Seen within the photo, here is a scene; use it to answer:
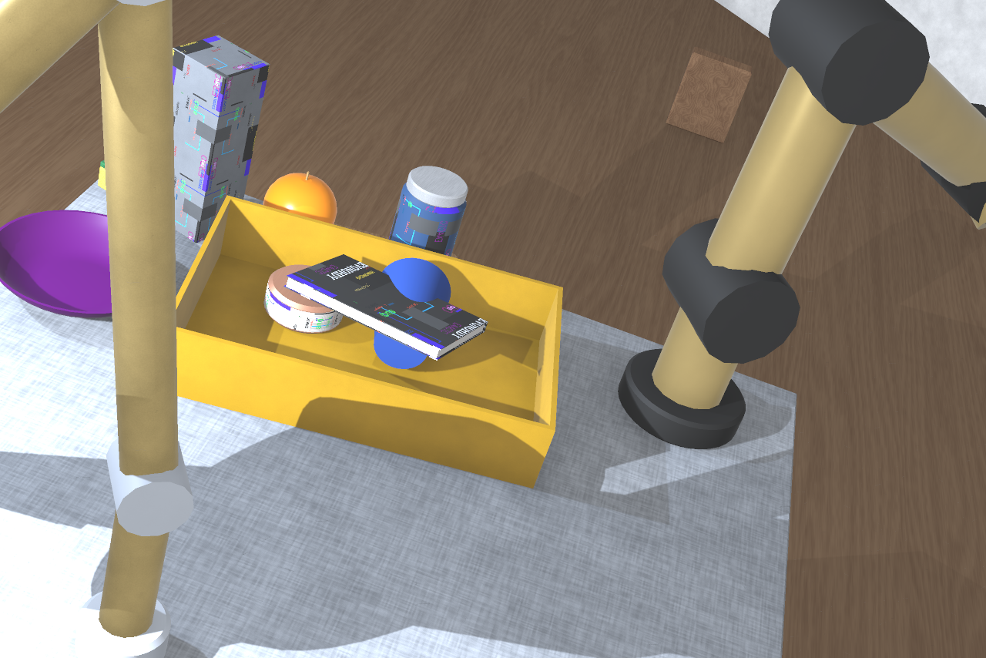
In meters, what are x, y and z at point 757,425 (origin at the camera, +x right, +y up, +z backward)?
(0.296, -0.108, -1.528)

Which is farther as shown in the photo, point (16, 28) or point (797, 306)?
point (797, 306)

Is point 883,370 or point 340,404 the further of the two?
point 883,370

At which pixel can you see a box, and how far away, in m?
(212, 128), 1.442 m

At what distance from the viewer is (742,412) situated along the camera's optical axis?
4.851ft

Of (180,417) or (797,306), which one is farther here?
(797,306)

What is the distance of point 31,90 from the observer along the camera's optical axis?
3.10m

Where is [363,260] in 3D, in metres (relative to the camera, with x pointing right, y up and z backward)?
(-0.143, 0.075, -1.502)

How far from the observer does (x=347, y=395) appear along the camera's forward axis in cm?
128.7

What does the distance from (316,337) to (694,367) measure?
15.69 inches

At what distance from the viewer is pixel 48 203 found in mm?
2756

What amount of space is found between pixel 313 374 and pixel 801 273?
2.33 meters

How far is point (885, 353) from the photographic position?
318.6 cm

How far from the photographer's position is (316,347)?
1.42m

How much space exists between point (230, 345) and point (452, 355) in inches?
11.37

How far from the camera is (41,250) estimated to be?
141.7 centimetres

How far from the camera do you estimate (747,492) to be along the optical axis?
142.2cm

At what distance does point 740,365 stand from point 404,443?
1769 mm

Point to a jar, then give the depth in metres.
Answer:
[430, 209], 1.501 metres
